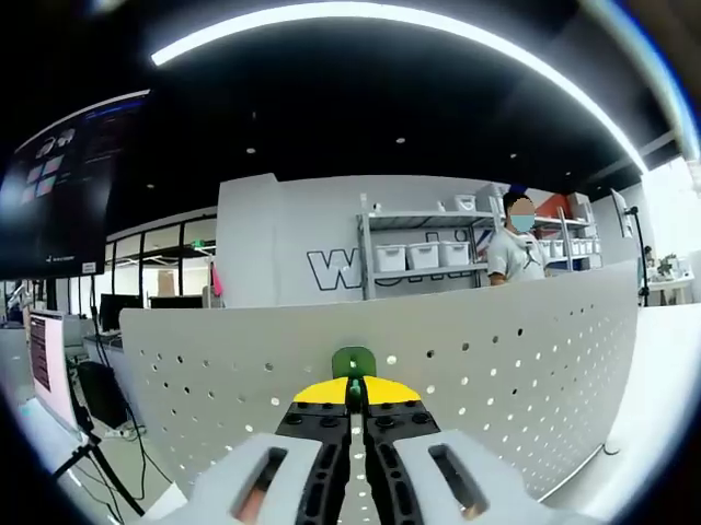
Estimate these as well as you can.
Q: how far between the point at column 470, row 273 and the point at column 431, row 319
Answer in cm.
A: About 312.1 cm apart.
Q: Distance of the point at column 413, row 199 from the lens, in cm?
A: 283.5 cm from the camera.
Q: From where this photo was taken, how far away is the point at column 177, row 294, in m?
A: 2.943 m.
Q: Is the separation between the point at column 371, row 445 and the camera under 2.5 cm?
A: no
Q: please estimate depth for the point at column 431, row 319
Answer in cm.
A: Somewhere near 13.7 cm.
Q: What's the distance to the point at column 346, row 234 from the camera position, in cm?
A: It's about 272.3 cm away.
